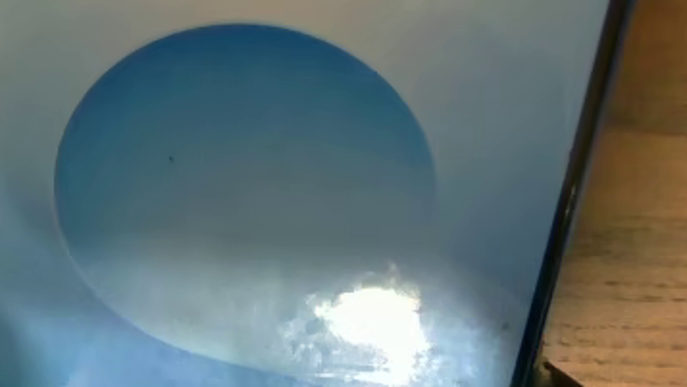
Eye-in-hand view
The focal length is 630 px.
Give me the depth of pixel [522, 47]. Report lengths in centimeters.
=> 6.7 centimeters.
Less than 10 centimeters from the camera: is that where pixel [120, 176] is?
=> Yes.
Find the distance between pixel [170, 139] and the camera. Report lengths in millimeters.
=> 67 millimeters.
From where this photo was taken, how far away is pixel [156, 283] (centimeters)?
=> 7.6 centimeters.
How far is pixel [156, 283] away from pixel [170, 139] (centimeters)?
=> 2.0 centimeters.
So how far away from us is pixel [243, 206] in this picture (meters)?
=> 0.072 meters.
